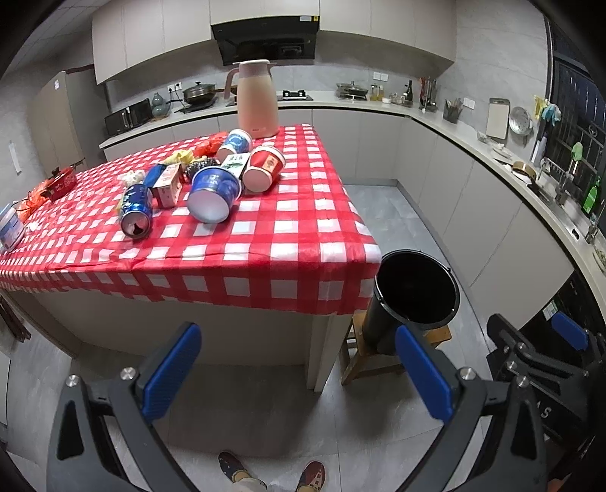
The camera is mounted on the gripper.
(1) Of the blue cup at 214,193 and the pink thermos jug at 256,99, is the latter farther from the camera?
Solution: yes
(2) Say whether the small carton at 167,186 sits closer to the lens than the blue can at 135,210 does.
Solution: no
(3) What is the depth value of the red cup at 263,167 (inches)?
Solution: Close to 15.1 in.
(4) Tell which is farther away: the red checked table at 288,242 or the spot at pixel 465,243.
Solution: The spot at pixel 465,243, it's more distant.
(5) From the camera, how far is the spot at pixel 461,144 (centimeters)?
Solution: The spot at pixel 461,144 sits about 103.8 cm away.
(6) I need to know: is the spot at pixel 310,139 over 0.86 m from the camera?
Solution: no
